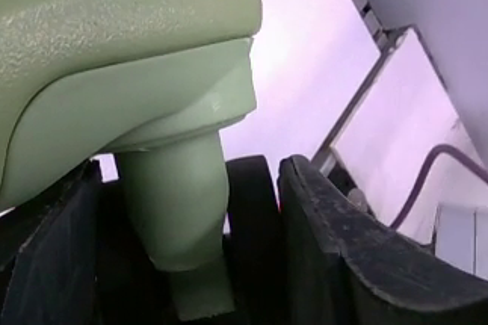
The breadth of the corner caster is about 1.8 cm.
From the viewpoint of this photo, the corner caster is 12.5 cm away.
